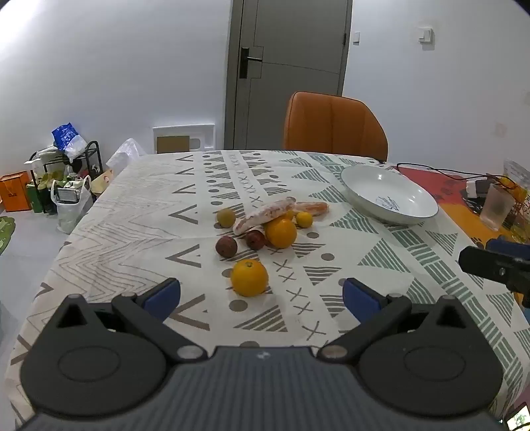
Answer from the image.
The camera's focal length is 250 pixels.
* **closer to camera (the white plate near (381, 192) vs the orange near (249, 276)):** orange
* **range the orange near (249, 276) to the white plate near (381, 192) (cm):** 38
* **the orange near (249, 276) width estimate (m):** 0.04
